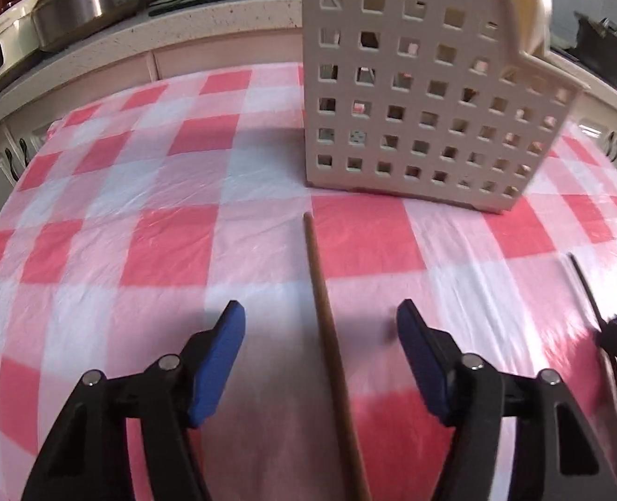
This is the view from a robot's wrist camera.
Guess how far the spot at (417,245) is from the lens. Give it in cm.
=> 15
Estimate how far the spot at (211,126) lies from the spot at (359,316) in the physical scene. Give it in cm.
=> 20
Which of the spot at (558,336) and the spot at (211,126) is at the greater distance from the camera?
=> spot at (211,126)
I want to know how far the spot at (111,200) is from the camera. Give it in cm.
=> 18
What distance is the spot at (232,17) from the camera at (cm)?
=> 24
